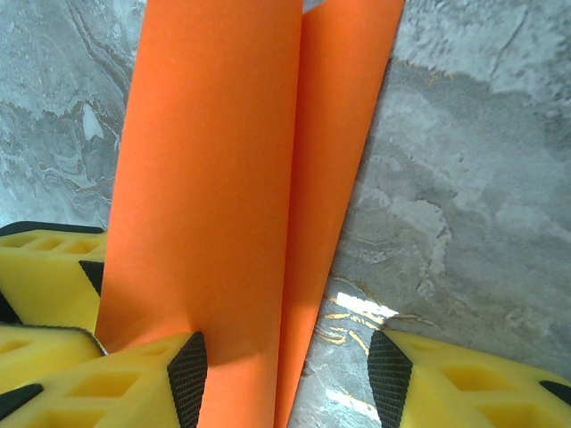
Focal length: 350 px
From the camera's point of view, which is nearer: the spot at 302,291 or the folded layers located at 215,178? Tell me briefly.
The folded layers located at 215,178 sits closer.
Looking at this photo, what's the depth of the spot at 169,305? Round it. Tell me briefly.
9 cm or so.
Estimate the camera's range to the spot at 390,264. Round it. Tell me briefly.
I'd say 9 cm.
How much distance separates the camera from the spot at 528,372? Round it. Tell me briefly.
Depth: 7 cm.
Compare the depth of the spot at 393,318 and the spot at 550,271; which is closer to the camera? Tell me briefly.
The nearer one is the spot at 550,271.
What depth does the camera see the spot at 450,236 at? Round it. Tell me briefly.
Its depth is about 7 cm.
